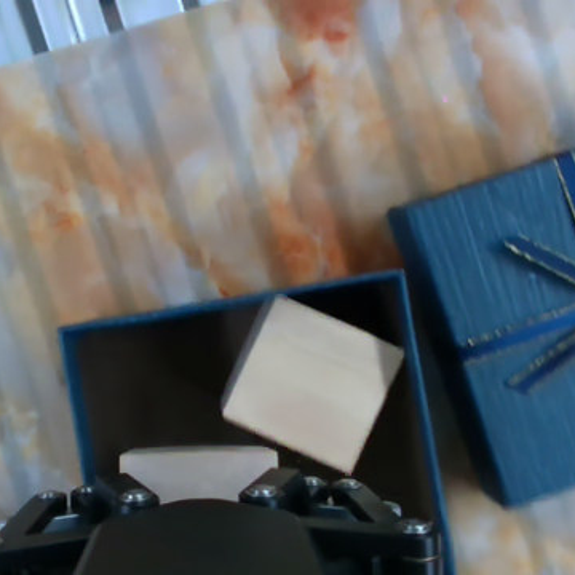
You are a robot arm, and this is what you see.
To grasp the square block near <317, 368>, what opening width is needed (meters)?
0.061 meters
